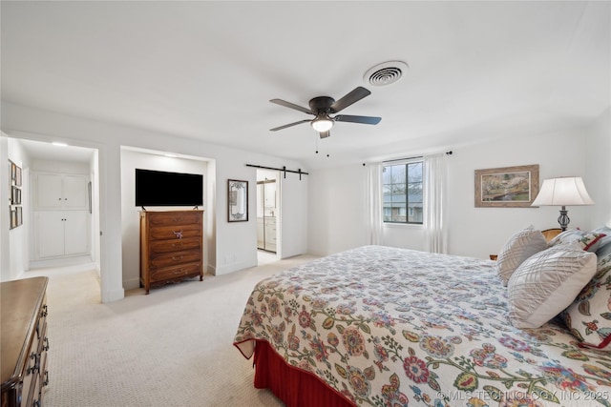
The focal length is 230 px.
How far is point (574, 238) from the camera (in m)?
1.317
